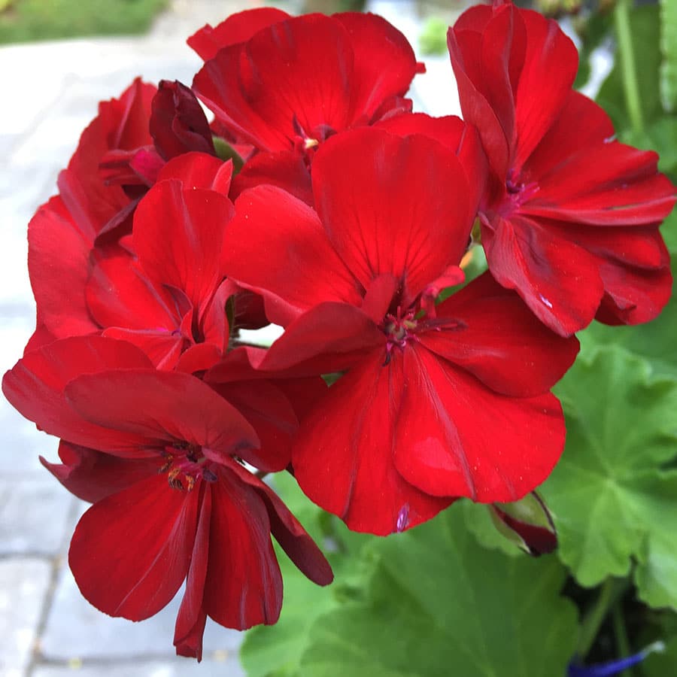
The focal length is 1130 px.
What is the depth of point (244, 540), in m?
0.16
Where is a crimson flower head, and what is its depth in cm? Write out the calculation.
Location: (398, 335)
Opposite edges: (320, 149), (473, 498)
Size in pixels = sqrt((473 - 320)^2 + (498 - 149)^2) = 381 px
Physical size: about 5.1 cm
Distance = focal length * physical size / size in pixels = 1130 * 5.1 / 381 = 15.1 cm
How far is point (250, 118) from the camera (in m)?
0.17
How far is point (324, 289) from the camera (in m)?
0.15
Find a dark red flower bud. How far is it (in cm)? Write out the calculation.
Location: (526, 524)
Opposite edges: (493, 503), (557, 546)
Size in pixels = sqrt((557 - 493)^2 + (546 - 503)^2) = 77 px
Physical size: about 1.2 cm
Distance = focal length * physical size / size in pixels = 1130 * 1.2 / 77 = 17.6 cm
